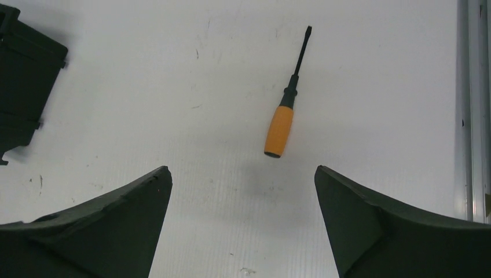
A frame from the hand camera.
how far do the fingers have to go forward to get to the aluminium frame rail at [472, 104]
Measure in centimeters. around 11.2 centimeters
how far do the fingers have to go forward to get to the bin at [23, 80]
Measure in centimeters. around 16.6 centimeters
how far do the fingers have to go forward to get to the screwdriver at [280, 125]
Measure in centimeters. around 9.7 centimeters
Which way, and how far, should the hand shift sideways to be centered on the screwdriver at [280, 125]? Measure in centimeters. right 3.9 centimeters
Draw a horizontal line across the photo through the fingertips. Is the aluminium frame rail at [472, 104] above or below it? above
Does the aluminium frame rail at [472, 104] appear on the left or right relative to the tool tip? right
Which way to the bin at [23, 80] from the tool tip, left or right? left
